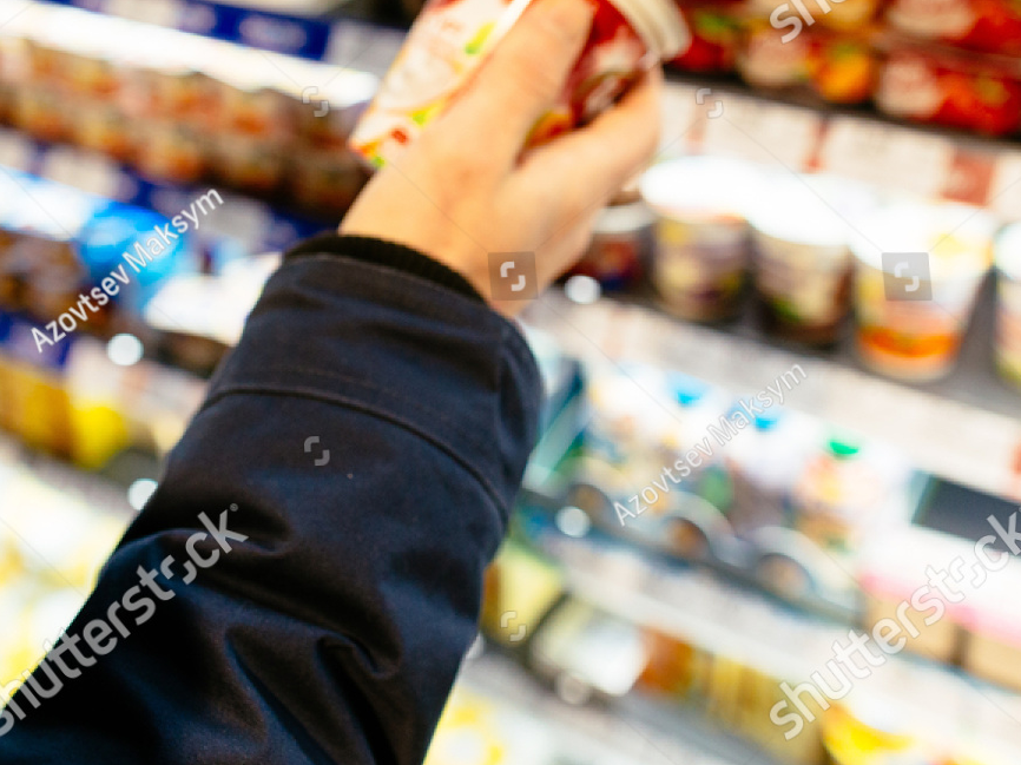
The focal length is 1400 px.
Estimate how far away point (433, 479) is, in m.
0.525
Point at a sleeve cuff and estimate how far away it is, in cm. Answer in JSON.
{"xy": [387, 258], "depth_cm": 55.0}
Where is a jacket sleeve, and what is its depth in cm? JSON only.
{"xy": [285, 585], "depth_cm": 50.5}
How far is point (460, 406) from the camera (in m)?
0.537
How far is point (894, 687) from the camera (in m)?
0.915
